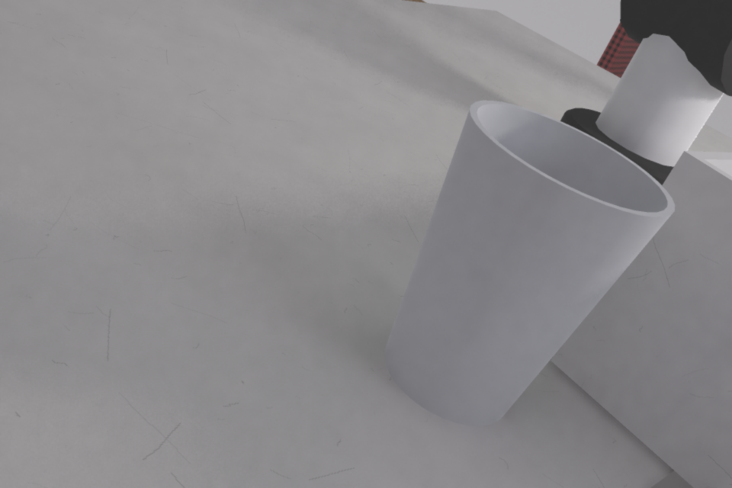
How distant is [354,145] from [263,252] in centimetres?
18.5

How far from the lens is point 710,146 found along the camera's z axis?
1.037m

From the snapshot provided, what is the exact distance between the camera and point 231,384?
0.293 m

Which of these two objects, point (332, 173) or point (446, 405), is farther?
point (332, 173)

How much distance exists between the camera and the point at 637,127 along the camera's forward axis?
683 millimetres

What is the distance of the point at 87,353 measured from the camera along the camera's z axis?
0.911 ft

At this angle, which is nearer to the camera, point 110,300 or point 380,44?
point 110,300

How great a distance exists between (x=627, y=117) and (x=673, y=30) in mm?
79

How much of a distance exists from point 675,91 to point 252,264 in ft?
1.468

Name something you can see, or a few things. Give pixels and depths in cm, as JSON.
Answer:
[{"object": "cup", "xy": [515, 258], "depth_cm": 28.2}]

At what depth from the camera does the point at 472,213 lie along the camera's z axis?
0.944 feet

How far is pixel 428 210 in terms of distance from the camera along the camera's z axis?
19.70 inches

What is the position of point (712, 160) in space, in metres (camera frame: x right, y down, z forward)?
(0.152, -0.037, 0.352)

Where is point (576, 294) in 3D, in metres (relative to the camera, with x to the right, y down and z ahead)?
(0.076, 0.018, 0.290)

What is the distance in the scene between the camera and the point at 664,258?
0.352 meters

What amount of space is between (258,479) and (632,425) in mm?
192

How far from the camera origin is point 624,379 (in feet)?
1.213
